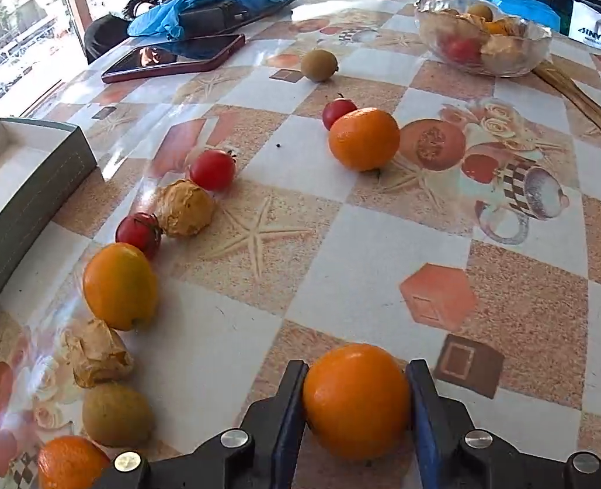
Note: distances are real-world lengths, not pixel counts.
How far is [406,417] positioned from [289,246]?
91 millimetres

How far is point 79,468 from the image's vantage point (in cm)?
8.9

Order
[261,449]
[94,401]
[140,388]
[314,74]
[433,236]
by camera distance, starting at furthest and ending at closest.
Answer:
[314,74], [433,236], [140,388], [94,401], [261,449]

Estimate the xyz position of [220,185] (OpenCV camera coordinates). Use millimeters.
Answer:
(-41, -30, 180)

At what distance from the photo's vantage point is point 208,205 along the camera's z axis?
16.9 cm

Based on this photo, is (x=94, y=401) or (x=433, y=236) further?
(x=433, y=236)

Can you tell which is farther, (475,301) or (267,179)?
(267,179)

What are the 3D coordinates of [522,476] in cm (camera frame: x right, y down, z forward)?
(4.5, 4.8, 5.3)

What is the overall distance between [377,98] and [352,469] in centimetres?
22.1

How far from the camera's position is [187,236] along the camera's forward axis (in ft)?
0.57

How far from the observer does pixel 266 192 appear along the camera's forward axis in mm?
184

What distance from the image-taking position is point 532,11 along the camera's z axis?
0.86 m

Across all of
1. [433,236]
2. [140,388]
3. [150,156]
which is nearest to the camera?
[140,388]

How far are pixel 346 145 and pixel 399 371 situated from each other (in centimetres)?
11.2

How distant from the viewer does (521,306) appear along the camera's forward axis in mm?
128

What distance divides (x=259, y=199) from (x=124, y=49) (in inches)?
15.57

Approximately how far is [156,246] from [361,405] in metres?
0.12

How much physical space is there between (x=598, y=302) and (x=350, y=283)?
0.12 meters

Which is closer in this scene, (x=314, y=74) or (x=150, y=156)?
(x=150, y=156)

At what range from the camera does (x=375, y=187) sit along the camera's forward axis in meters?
0.18

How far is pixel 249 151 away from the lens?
0.21 meters

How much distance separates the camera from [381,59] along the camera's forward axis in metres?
0.27

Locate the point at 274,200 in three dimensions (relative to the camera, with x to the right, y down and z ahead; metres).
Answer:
(-0.013, -0.022, 0.180)
